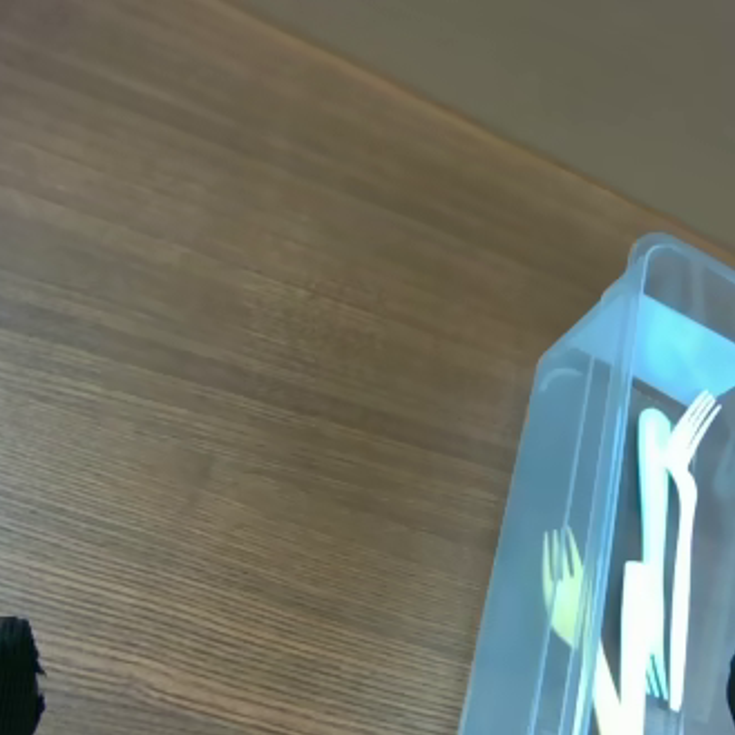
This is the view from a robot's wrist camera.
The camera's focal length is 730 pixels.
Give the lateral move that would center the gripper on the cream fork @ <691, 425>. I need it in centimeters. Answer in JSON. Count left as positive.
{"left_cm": -17.2}

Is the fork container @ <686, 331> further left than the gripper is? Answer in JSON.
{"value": false}

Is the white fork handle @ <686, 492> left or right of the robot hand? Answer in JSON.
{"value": "right"}

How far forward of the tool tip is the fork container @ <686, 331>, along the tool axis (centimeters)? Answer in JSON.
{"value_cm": 27.9}

